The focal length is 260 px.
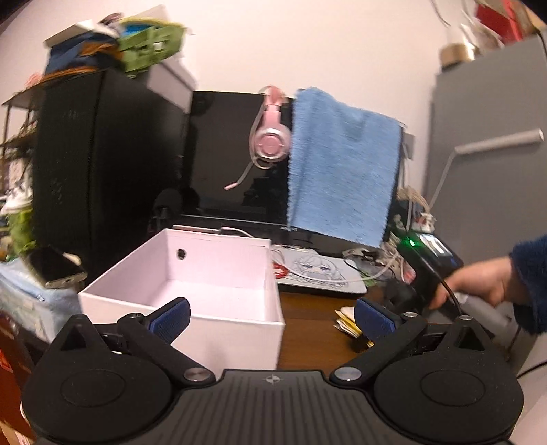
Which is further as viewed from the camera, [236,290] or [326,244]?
[326,244]

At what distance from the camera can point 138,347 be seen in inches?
2.66

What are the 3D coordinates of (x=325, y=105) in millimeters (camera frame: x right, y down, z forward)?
(131, -300, 599)

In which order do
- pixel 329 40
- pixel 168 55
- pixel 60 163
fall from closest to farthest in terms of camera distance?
1. pixel 60 163
2. pixel 168 55
3. pixel 329 40

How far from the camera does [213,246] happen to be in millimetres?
487

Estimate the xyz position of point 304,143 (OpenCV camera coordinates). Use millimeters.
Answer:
(75, -193, 599)

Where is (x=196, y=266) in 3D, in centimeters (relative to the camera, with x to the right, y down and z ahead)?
(-15.4, 8.6, 49.2)

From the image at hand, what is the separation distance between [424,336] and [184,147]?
0.678 m

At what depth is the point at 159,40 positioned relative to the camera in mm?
379

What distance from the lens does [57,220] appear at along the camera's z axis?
341mm

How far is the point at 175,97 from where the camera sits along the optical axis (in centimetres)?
59.7

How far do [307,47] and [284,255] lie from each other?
0.683 meters

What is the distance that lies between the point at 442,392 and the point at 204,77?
2.964 feet

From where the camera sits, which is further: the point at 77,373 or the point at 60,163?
the point at 60,163

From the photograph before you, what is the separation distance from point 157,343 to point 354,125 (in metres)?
0.677

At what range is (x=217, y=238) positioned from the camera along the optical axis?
48.4cm

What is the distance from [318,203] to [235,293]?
326 mm

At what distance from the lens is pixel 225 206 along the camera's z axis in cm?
66.4

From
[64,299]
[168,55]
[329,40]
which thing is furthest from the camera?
[329,40]

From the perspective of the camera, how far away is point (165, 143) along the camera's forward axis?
57.6cm

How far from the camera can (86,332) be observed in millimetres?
67

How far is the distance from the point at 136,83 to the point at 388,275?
722mm

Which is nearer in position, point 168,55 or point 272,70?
point 168,55
